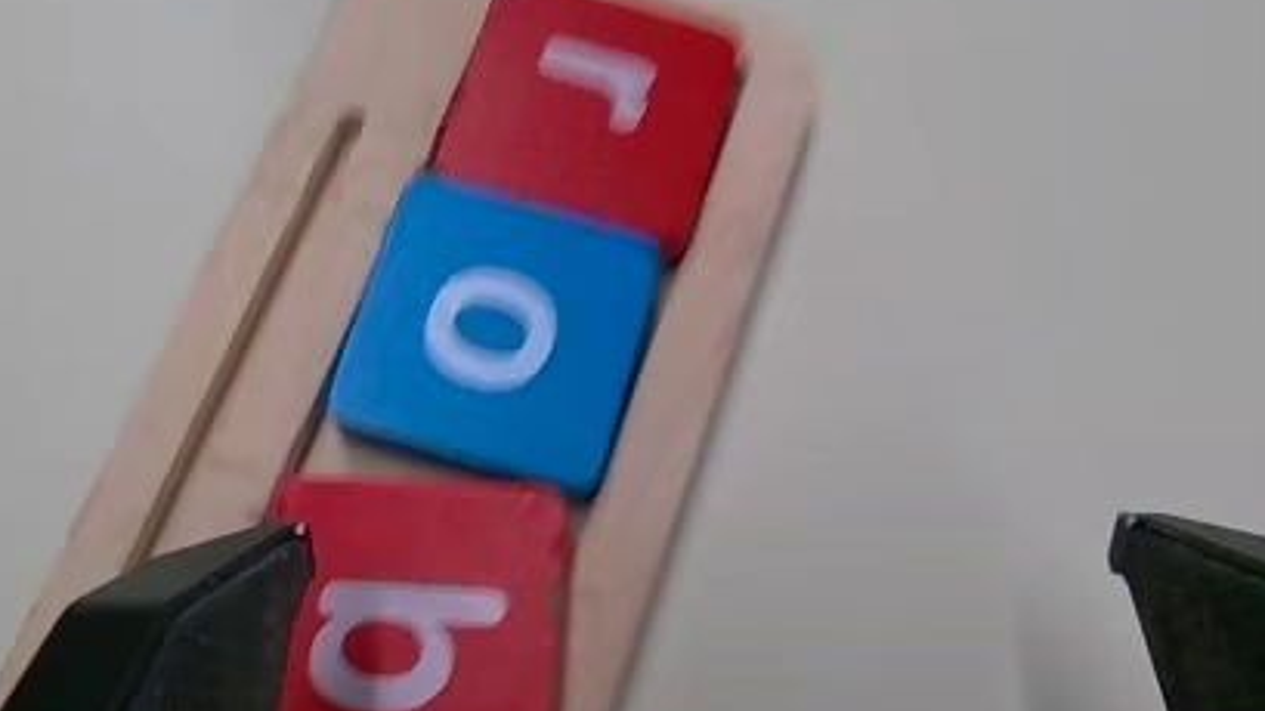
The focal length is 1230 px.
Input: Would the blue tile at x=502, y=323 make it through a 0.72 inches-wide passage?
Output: no
